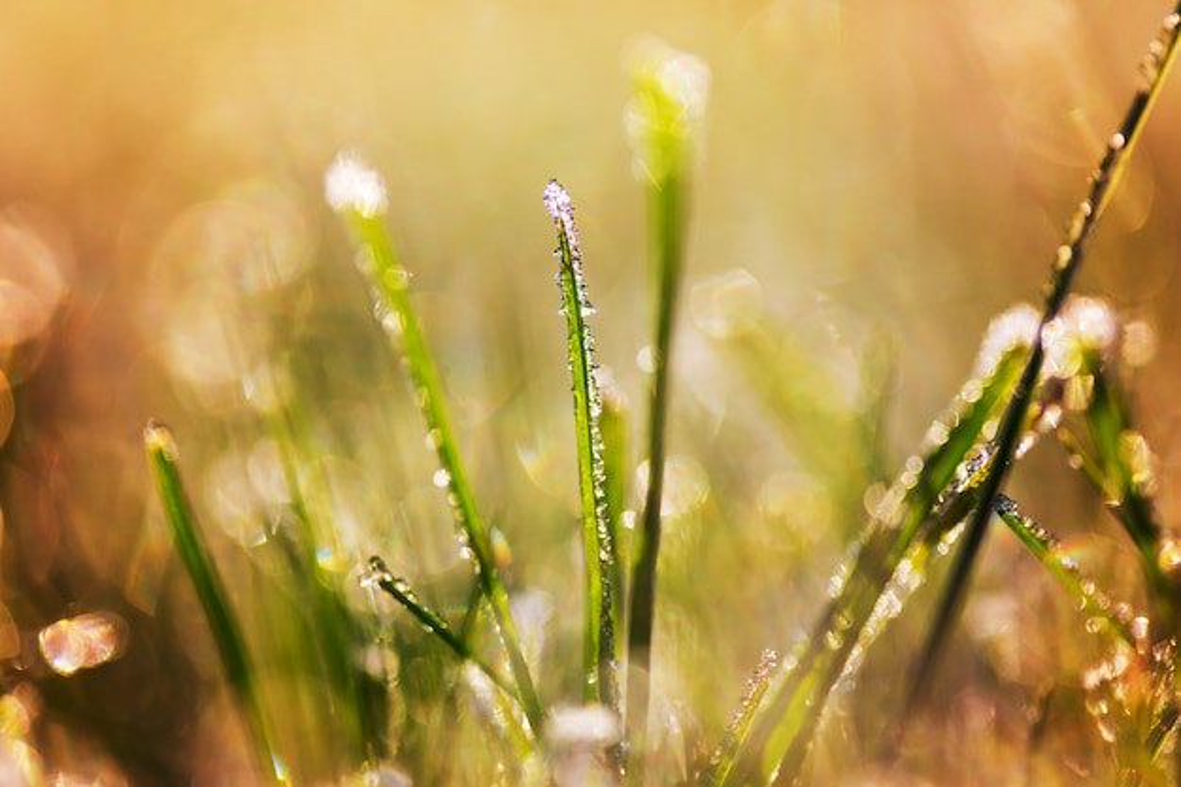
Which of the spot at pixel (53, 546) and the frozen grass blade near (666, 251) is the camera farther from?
My answer is the spot at pixel (53, 546).
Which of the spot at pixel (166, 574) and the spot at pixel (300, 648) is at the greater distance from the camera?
I'd go with the spot at pixel (166, 574).
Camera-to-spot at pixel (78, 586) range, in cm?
It's about 17.0 centimetres away.
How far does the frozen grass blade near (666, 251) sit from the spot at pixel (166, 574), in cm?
It comes to 7.9 centimetres.
